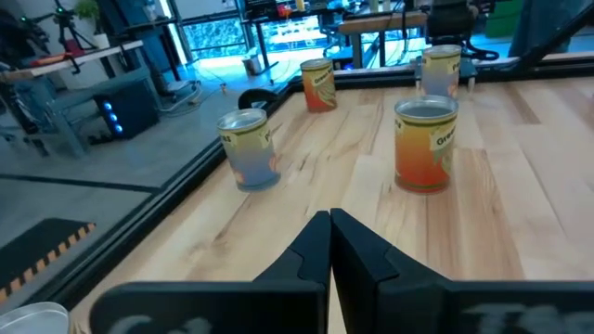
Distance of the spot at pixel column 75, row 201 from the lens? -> about 2123 millimeters
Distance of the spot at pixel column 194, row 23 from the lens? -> about 4459 millimeters
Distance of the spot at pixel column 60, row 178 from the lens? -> about 2488 millimeters
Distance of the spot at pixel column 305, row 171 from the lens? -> about 446 millimeters
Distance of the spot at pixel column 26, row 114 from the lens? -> about 3086 millimeters
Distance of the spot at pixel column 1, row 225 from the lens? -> about 1991 millimeters
